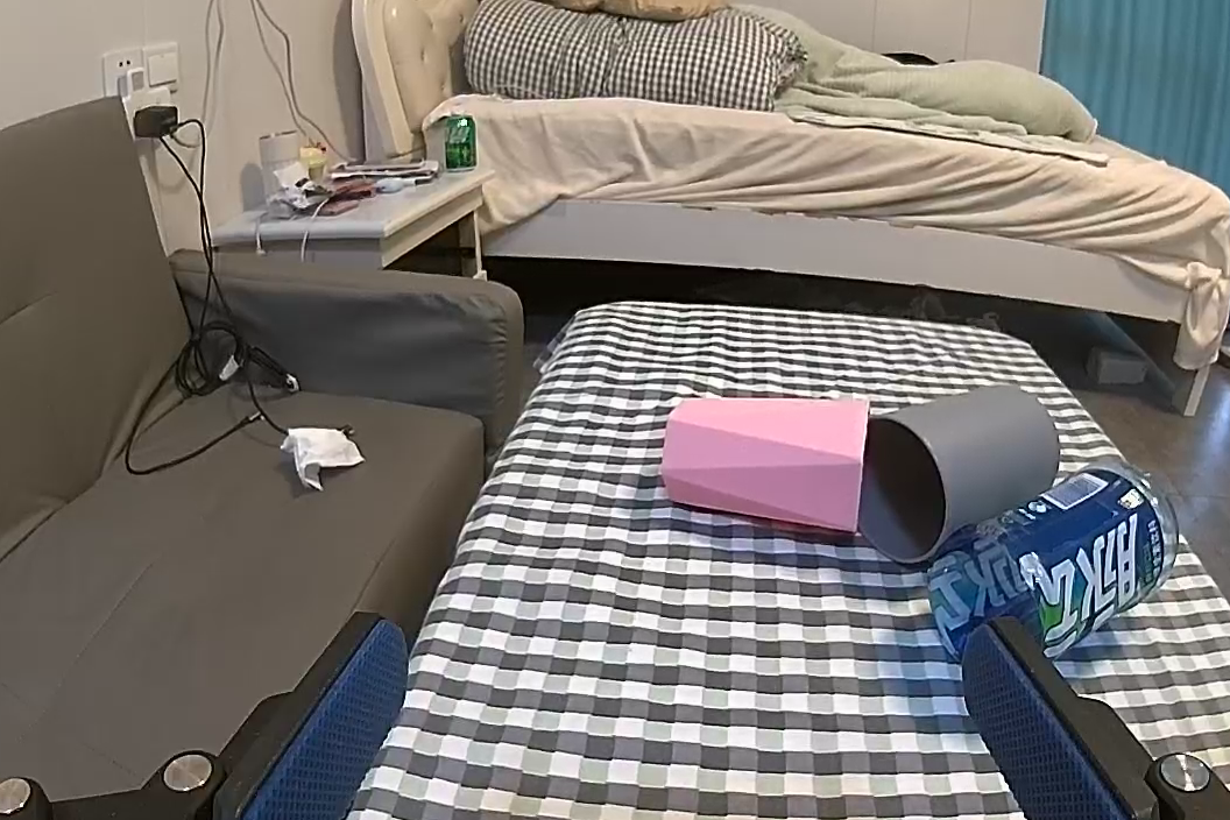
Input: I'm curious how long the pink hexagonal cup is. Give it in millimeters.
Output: 96 mm
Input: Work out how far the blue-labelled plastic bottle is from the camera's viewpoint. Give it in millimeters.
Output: 239 mm
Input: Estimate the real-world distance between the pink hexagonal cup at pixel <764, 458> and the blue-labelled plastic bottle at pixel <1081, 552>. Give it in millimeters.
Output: 149 mm
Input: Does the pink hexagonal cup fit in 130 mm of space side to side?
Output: yep
